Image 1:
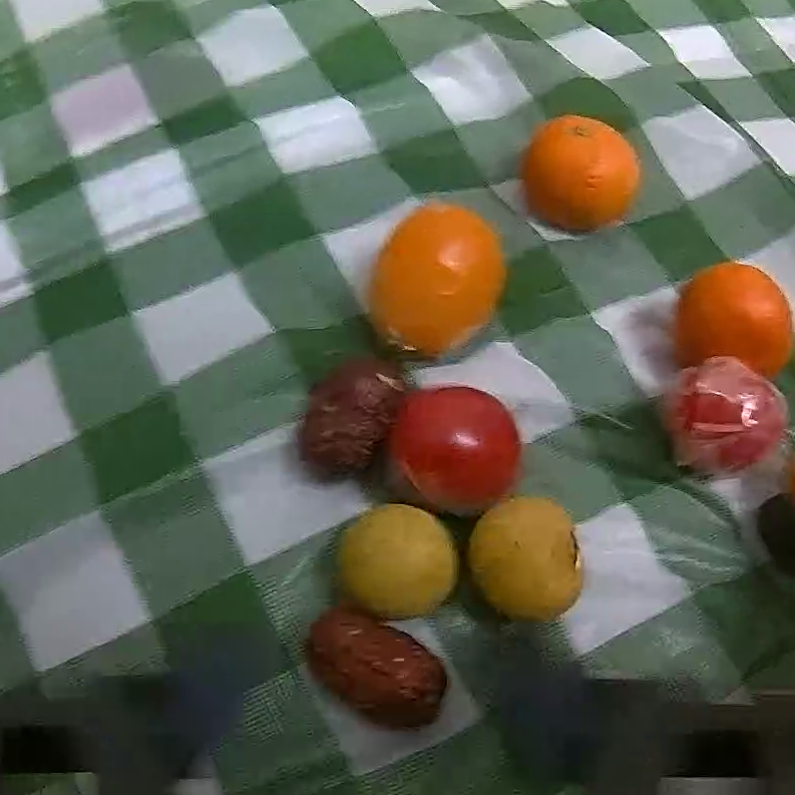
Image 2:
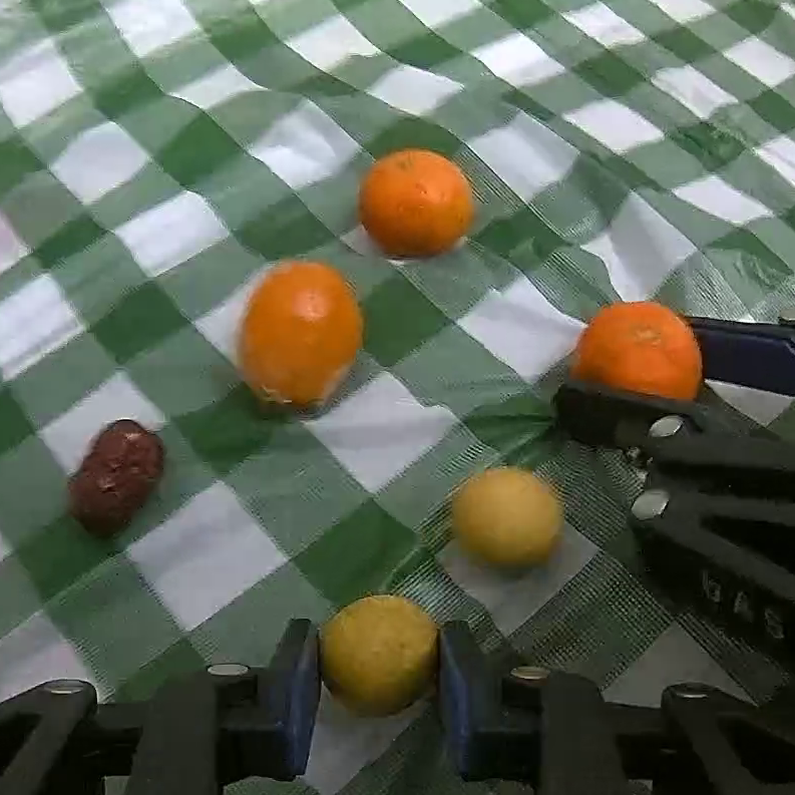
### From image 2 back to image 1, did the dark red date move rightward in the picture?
Yes.

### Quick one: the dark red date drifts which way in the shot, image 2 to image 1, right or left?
Right.

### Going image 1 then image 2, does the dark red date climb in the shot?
Yes.

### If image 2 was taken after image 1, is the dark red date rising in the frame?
Yes.

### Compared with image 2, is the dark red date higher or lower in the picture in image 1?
Lower.

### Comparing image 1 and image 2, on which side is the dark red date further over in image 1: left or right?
Right.

